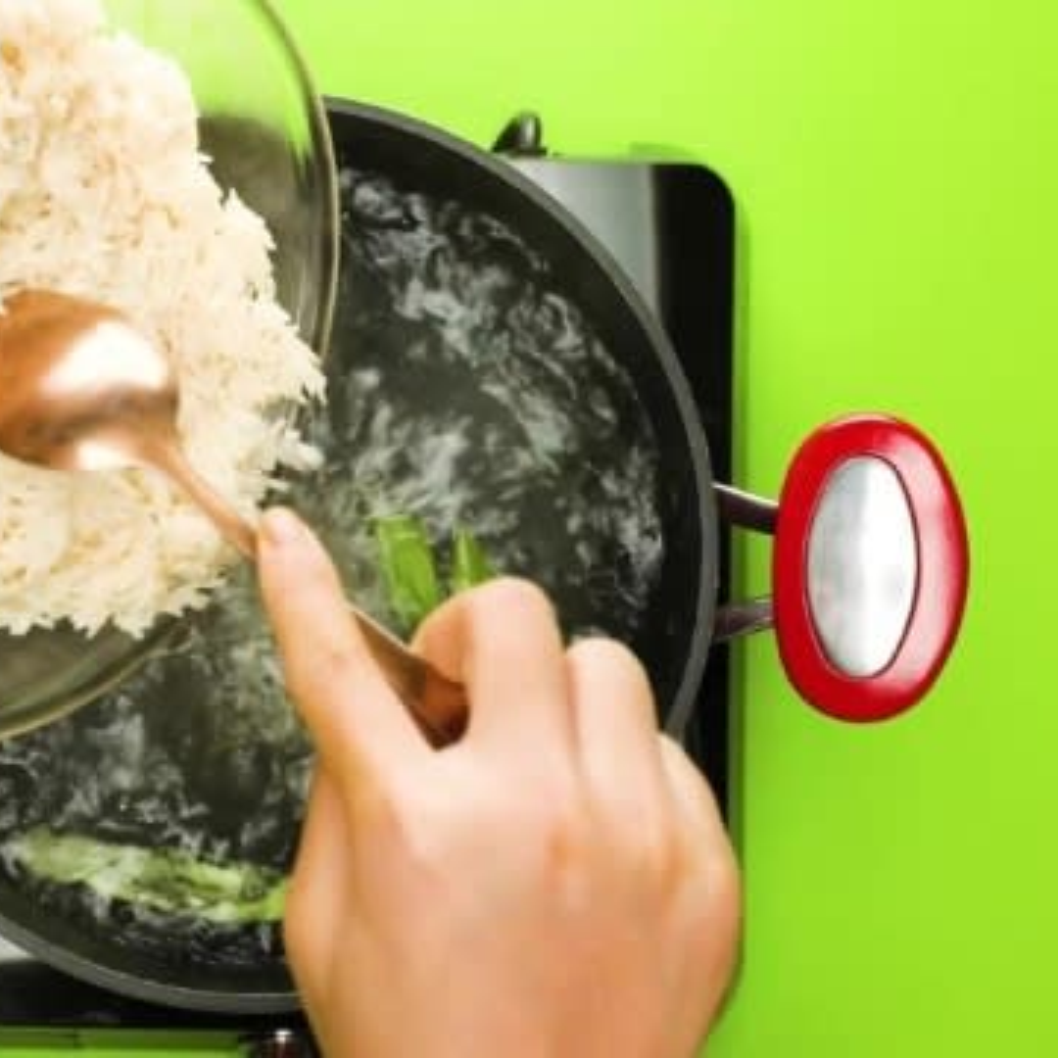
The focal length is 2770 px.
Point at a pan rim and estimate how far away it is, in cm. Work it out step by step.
Position in the image: (671, 712)
Opposite edges: (36, 950), (645, 307)
Apparent size = √((645 − 36)² + (950 − 307)²) = 886 px
Real size ≈ 26.0 cm
Distance = focal length × real size ÷ apparent size = 2770 × 26.0 ÷ 886 = 81.3 cm
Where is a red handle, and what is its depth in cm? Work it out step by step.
Position in the image: (868, 568)
Opposite edges: (862, 721), (874, 415)
Apparent size = √((874 − 862)² + (721 − 415)²) = 306 px
Real size ≈ 9.1 cm
Distance = focal length × real size ÷ apparent size = 2770 × 9.1 ÷ 306 = 82.4 cm
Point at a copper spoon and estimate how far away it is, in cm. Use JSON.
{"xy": [127, 421], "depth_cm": 71.5}
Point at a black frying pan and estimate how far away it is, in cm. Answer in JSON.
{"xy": [430, 439], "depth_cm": 94.0}
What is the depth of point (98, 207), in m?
0.732
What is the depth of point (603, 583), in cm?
92.4
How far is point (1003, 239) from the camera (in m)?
0.997
